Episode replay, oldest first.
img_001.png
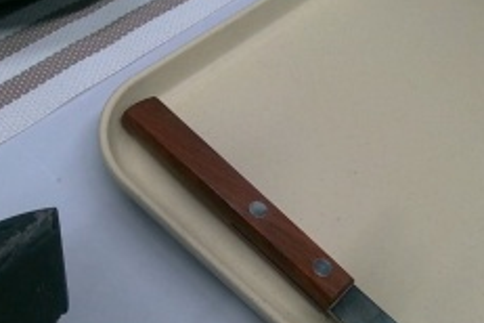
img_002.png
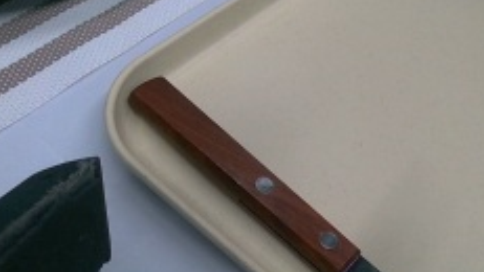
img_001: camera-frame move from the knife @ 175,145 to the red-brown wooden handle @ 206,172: 0.011 m to the right, 0.010 m down and 0.005 m back
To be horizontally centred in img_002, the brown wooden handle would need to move right.
